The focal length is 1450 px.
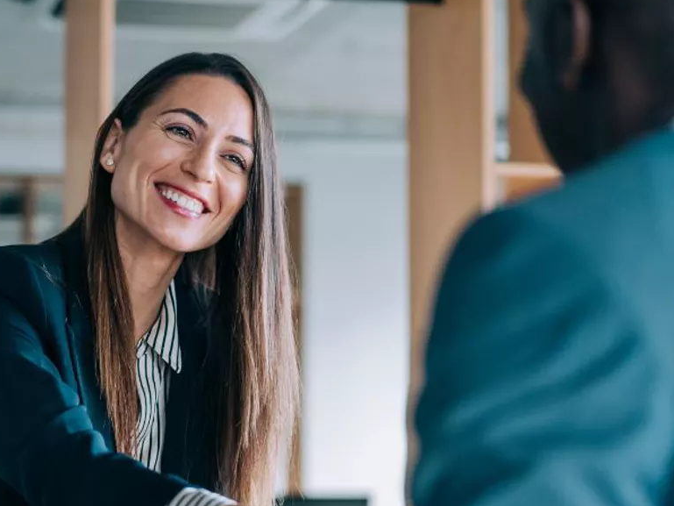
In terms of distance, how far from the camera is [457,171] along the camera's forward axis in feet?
12.0

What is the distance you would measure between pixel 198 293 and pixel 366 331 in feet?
29.1

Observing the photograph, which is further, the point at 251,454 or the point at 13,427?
the point at 251,454

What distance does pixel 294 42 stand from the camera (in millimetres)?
7191

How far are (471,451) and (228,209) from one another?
40.0 inches

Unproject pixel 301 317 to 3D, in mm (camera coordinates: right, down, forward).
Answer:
(-258, 464, 10392)

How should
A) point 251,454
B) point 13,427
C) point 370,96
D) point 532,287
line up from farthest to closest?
point 370,96 → point 251,454 → point 13,427 → point 532,287

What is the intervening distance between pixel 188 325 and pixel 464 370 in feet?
3.36

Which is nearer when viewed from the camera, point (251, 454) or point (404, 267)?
point (251, 454)

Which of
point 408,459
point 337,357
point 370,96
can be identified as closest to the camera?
point 408,459

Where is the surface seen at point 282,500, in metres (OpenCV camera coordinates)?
(-0.07, 0.33, 1.95)

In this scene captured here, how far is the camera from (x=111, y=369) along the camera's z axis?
150 cm

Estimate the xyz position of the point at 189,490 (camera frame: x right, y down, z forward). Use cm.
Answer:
(-12, 19, 117)

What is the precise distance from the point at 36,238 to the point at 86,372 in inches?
378

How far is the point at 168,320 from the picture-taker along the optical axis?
5.39ft

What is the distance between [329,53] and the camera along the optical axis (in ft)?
24.7

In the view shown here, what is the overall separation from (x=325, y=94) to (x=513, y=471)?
8188 millimetres

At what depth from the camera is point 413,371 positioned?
3.77 meters

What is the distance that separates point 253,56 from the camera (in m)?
7.47

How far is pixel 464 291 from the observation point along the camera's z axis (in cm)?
66

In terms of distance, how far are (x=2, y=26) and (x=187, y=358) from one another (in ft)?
18.1

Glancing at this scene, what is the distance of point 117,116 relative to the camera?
5.55ft
